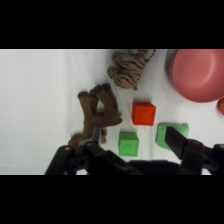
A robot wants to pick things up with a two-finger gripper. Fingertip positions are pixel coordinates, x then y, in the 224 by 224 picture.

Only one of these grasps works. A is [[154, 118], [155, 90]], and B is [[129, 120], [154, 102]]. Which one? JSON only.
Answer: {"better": "B", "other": "slips"}

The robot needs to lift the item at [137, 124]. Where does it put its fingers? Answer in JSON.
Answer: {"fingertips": [[142, 99], [142, 125]]}

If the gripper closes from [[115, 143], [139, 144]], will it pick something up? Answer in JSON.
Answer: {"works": true}

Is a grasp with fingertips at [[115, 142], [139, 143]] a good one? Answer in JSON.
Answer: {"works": true}

